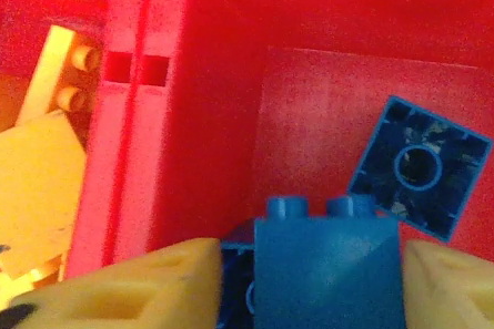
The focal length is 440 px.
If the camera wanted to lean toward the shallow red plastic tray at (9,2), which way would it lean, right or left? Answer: left
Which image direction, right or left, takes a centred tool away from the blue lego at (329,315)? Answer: left
